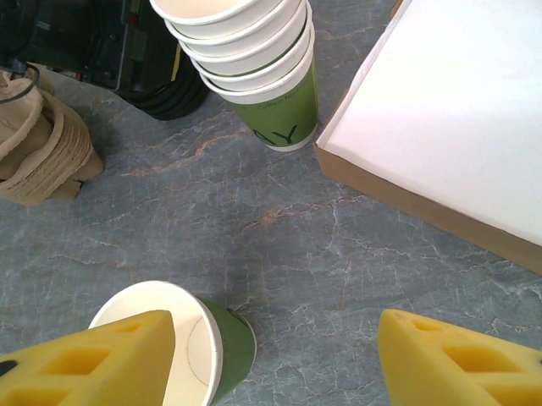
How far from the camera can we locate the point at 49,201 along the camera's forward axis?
1.283ft

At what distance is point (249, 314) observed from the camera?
0.929ft

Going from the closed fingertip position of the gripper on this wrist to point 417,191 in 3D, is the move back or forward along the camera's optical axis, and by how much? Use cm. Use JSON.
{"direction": "forward", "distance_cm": 13.9}

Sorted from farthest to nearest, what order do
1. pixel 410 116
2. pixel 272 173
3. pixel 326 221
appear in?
pixel 272 173
pixel 326 221
pixel 410 116

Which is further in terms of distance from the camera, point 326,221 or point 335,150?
point 326,221

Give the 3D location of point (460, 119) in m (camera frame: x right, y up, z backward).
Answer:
(0.138, 0.060, -0.244)

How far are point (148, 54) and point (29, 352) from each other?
21.6 cm

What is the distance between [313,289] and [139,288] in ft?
0.461

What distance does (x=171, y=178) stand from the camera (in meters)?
0.354

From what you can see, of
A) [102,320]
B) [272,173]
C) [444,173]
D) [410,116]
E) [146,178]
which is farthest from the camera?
[146,178]

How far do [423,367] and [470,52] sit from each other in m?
0.275

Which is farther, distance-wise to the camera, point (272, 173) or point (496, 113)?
point (272, 173)

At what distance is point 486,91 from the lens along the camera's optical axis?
246mm

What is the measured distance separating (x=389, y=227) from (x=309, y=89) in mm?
130

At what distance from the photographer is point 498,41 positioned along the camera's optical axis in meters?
0.257

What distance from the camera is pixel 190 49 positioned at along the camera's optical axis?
0.653 feet

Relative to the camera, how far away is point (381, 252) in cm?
27.2

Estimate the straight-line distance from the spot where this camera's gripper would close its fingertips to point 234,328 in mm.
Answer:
141

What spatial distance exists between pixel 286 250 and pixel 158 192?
156 mm

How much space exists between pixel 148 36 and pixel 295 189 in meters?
0.171

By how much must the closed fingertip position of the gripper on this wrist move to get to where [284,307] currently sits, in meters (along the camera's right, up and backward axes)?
(0.009, -0.055, -0.184)

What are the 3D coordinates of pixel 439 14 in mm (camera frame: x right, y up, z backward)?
(140, 158, -278)

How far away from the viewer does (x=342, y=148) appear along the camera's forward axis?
25.8 cm

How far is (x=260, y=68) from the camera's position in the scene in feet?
0.675

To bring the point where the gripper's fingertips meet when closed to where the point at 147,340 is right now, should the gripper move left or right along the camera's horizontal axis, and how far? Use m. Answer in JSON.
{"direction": "left", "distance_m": 0.030}

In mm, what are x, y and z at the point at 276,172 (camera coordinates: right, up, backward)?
(2, 27, -322)
